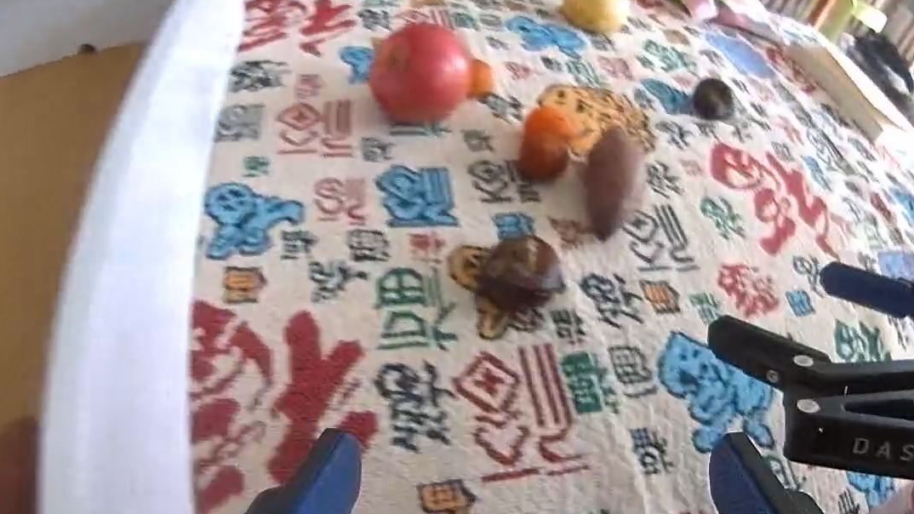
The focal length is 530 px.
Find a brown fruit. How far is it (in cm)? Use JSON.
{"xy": [616, 157], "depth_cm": 30.6}
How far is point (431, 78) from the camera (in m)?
0.290
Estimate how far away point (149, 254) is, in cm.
16.4
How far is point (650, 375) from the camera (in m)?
0.262
